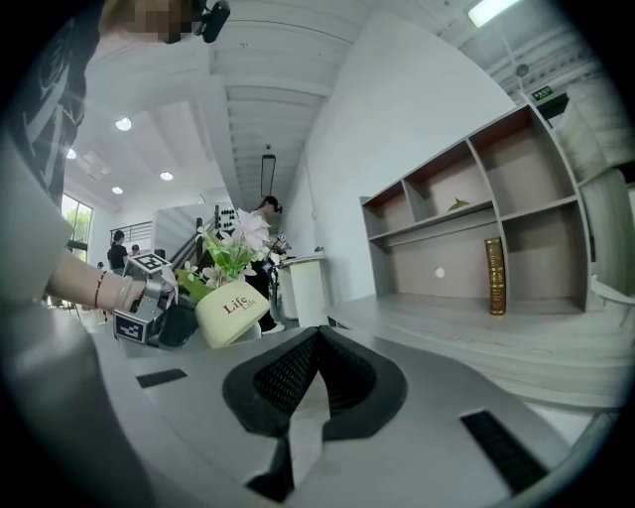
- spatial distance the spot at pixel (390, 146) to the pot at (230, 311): 1.06 m
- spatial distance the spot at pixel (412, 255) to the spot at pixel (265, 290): 1.49 m
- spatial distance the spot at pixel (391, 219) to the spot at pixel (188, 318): 0.96 m
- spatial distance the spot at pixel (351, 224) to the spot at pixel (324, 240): 0.57 m
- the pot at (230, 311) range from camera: 0.20 m
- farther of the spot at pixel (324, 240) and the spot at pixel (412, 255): the spot at pixel (324, 240)
